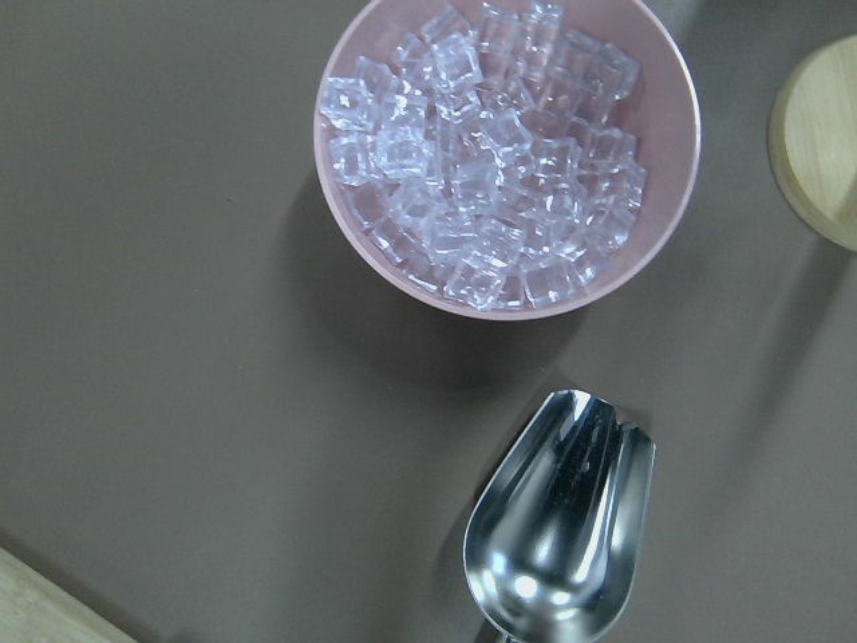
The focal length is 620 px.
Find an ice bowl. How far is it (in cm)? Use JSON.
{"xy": [509, 148], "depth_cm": 36.6}
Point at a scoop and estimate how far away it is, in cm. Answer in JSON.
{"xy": [563, 521], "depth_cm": 36.4}
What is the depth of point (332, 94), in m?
0.327
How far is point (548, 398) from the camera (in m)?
0.378
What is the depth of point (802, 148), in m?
0.401
